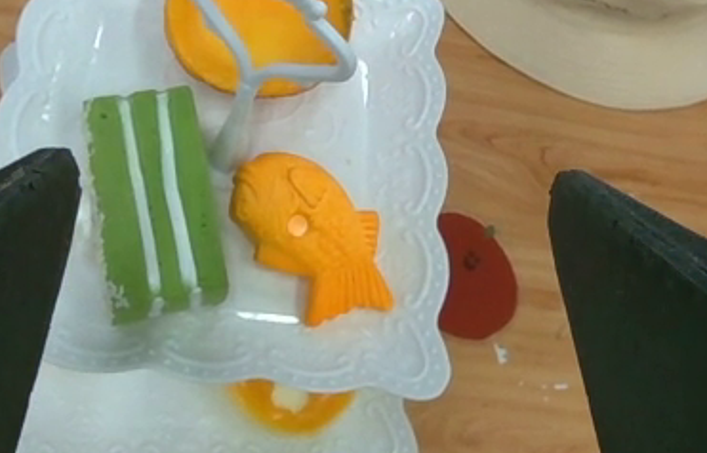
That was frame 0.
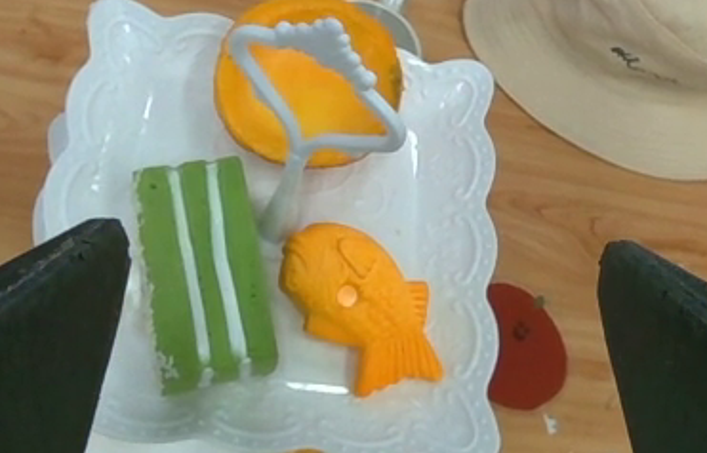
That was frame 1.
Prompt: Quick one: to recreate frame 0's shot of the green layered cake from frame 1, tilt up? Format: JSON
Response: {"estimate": "no"}

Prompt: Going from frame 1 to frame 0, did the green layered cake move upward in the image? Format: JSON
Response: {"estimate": "yes"}

